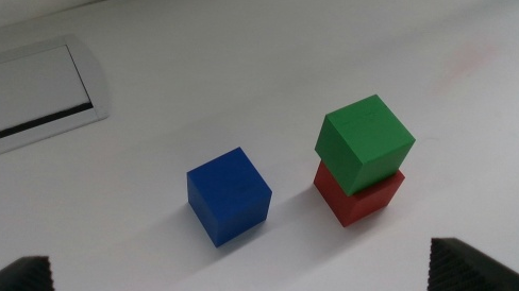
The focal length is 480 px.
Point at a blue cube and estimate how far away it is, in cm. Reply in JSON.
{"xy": [229, 195], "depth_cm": 36.1}
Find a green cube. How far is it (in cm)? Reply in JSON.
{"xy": [365, 142], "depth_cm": 33.3}
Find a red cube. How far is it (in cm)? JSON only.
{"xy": [358, 195], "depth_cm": 36.5}
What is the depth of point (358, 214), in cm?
38.8
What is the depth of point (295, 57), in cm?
50.5
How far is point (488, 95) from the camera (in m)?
0.485
